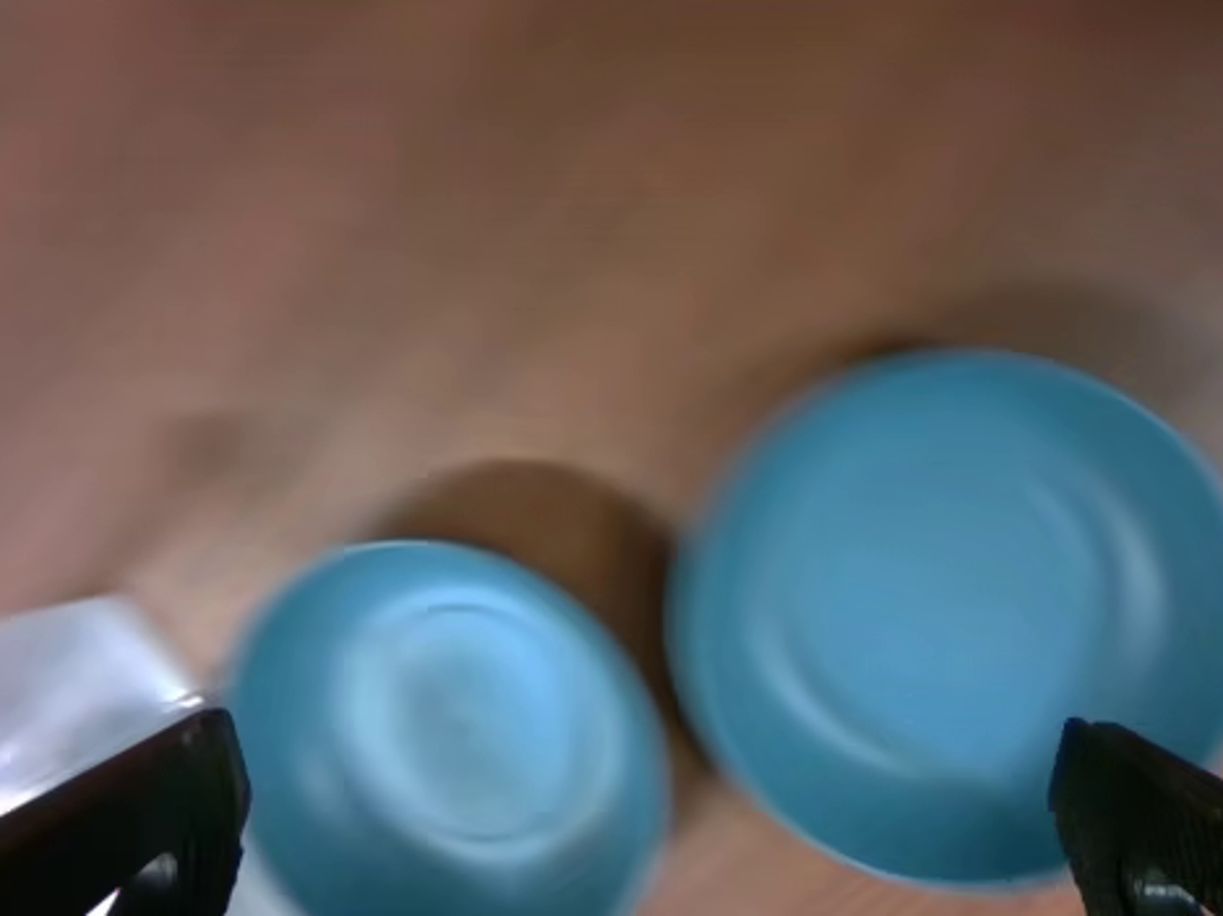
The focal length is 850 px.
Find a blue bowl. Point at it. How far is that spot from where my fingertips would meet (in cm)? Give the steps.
Where the fingertips would meet: at (669, 754), depth ~ 9.5 cm
Blue bowl: at (971, 567), depth ~ 34.4 cm
Ahead = object depth - fingertip depth = 34.4 - 9.5 = 24.9 cm
Right of the fingertips ~ 12.3 cm
Down from the fingertips ~ 1.6 cm
Total distance = sqrt(ahead**2 + right**2 + down**2) = sqrt(24.9**2 + 12.3**2 + 1.6**2) = 27.8 cm
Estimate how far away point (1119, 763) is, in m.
0.083
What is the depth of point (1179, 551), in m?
0.316
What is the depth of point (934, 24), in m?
0.326
